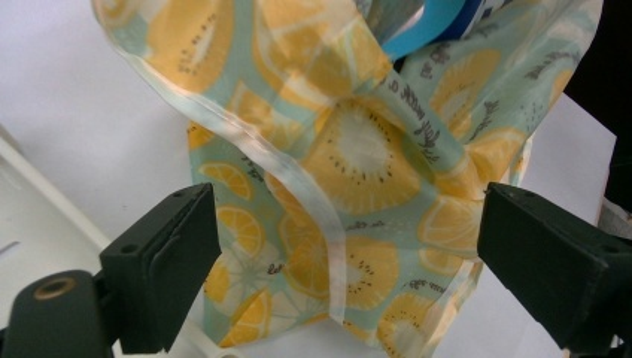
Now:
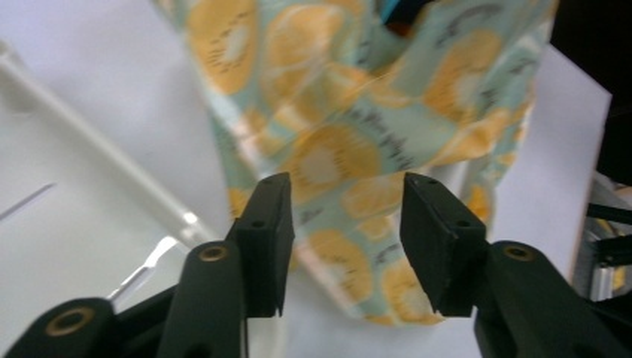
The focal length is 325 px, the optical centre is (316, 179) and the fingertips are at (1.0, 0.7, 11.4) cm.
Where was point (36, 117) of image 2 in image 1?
[4, 173]
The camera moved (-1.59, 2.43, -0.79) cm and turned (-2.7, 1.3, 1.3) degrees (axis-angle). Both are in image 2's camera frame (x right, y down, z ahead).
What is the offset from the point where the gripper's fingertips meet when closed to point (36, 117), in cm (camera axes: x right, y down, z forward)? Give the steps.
Match in image 1: (4, 173)
Lens distortion: small
Without the rotation = (4, 173) rotated by (2.7, -1.3, -1.3) degrees = (-11, 165)
Disparity in y = 165 − 117 = 48 px
Pixels from centre = 165 − 179 = -14 px
Depth = (focal length × move down − pixels from centre × move ahead) / disparity = (325 × 2.43 − (-14) × (-0.79)) / 48 = (789.75 − 11.06) / 48 = 778.69 / 48 = 16.2 cm
Right of the camera = (x − centre x) × depth / focal length = (36 − 316) × 16.2 / 325 = -14.0 cm
Down from the camera = (y − centre y) × depth / focal length = (117 − 179) × 16.2 / 325 = -3.1 cm
From the fingertips = (right, down, depth) − fingertips = (-14.0, -3.1, 16.2) − (1.0, 0.7, 11.4) = (-15.0, -3.8, 4.8) cm
Would closing now pinch that exact spot? no
